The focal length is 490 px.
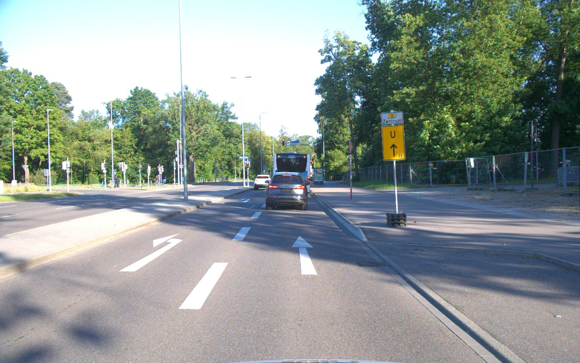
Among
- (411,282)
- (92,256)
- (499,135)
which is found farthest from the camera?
(499,135)

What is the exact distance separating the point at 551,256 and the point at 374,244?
3.83m

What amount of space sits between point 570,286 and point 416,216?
890cm

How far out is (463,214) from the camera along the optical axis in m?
15.1

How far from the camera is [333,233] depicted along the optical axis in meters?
13.1

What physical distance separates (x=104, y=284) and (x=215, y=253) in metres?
3.04

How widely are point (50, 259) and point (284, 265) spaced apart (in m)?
4.08

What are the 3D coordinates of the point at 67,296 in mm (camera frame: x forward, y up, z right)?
(6124, -1413, -2858)

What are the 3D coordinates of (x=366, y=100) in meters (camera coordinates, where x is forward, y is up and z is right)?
(68.41, 10.43, 10.07)

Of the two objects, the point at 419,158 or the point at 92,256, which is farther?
the point at 419,158

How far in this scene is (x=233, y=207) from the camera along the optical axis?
22.7 m

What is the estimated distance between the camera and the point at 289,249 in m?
10.2

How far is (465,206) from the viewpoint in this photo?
1810 centimetres

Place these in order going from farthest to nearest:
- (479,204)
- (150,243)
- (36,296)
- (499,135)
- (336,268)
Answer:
(499,135) > (479,204) > (150,243) > (336,268) > (36,296)

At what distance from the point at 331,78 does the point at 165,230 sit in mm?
57365

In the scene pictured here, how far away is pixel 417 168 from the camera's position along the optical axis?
1658 inches

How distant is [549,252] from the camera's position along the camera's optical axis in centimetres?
828

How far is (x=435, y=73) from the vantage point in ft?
150

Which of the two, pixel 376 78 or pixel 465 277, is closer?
pixel 465 277

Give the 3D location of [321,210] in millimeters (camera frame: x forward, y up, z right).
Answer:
(21853, -1345, 1212)

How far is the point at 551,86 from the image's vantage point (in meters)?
50.0

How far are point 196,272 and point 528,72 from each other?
2182 inches

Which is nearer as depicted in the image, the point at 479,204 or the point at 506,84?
the point at 479,204
